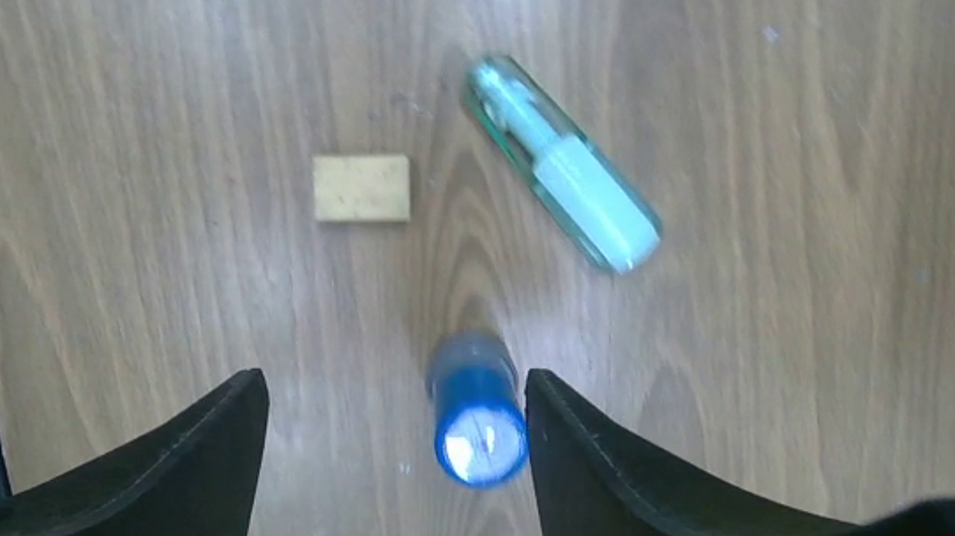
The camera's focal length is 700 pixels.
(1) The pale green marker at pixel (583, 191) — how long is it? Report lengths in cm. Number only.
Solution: 9
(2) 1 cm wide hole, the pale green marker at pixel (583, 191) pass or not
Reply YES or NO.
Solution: NO.
